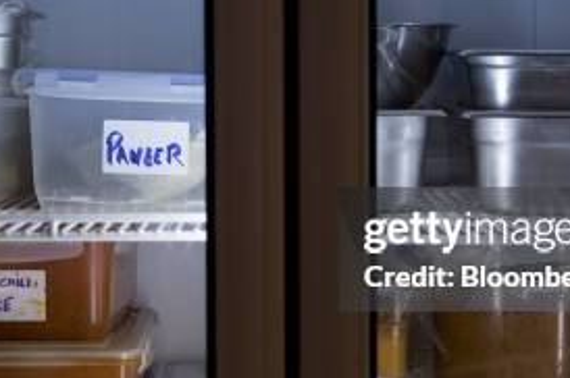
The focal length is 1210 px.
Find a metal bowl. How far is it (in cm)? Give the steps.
Location: (406, 61)
Endpoints: (381, 109), (429, 23)
Size in pixels = √((429 - 381)² + (109 - 23)²) = 98 px
Real size ≈ 8.6 cm
Depth = focal length · real size / size in pixels = 1210 · 8.6 / 98 = 106.2 cm
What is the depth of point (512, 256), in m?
0.963
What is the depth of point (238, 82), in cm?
85.2
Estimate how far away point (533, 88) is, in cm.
103.0
